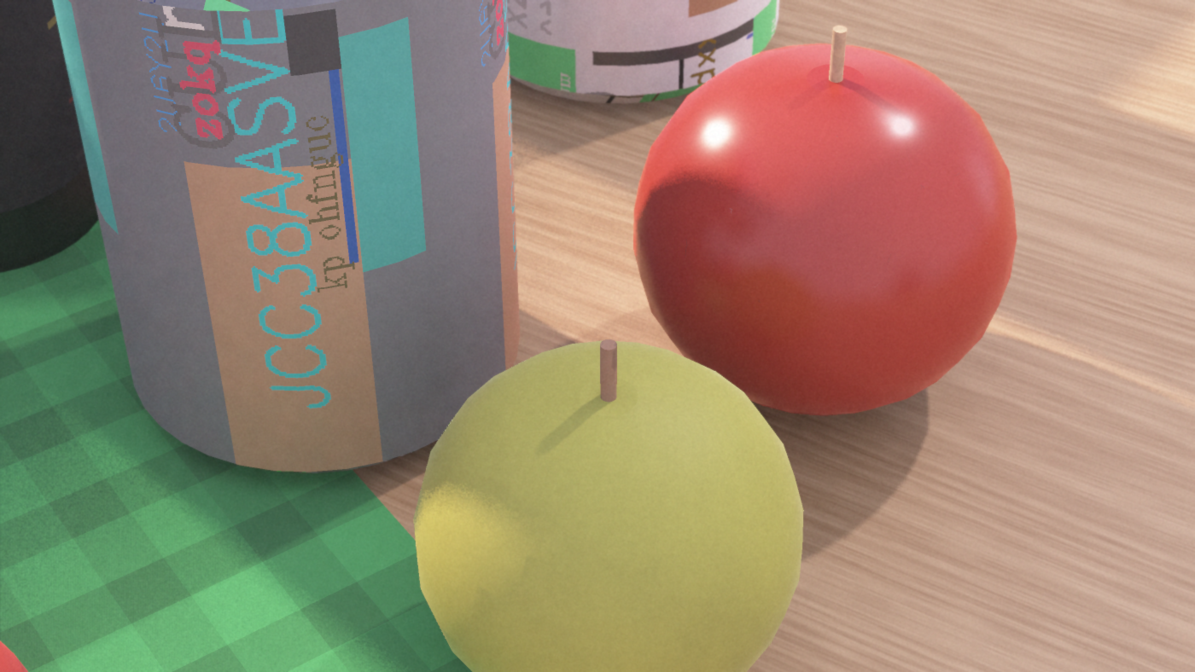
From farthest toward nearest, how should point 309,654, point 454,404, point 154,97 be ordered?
point 454,404 → point 309,654 → point 154,97

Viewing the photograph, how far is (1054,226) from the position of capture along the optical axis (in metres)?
0.415

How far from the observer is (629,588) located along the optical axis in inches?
10.68

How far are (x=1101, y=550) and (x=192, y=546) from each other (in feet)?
0.538

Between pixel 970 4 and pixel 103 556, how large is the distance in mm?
274

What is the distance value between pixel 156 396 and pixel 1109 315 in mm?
193

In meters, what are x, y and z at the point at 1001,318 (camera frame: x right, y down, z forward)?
(0.084, -0.004, 0.390)

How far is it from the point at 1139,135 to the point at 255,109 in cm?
23.4

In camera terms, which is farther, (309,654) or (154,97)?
(309,654)

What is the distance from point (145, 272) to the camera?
328mm

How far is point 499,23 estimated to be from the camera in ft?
1.056

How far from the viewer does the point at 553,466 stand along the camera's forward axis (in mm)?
276

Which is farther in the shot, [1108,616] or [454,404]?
[454,404]

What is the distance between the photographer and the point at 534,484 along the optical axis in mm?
275

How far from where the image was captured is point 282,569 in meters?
0.335

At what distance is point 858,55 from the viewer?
1.136 ft

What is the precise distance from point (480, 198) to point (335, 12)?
2.11 inches

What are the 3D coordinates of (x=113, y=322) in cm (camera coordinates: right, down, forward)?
(-10.0, -0.3, 39.0)

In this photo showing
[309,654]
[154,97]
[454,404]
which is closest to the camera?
[154,97]

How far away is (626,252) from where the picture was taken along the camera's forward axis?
16.08 inches

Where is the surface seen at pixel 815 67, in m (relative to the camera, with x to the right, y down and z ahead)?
(0.040, -0.049, 0.340)

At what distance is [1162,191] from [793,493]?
0.575 ft

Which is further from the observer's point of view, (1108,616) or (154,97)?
(1108,616)
